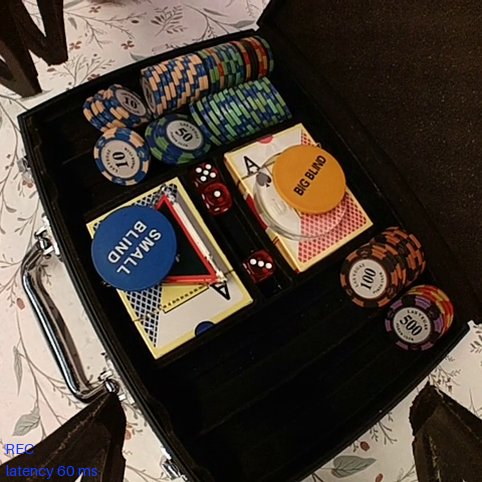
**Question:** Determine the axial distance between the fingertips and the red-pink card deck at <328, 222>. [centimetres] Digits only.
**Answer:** 13.4

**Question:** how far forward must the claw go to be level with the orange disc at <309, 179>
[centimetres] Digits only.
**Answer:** 14.3

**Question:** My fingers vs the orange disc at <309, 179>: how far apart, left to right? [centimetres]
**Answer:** right by 2.7

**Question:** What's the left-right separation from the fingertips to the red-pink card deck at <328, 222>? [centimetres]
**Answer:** right by 3.9

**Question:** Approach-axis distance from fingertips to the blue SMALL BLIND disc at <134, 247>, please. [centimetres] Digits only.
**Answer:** 9.4

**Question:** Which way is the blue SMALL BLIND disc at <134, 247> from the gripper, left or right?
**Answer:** left

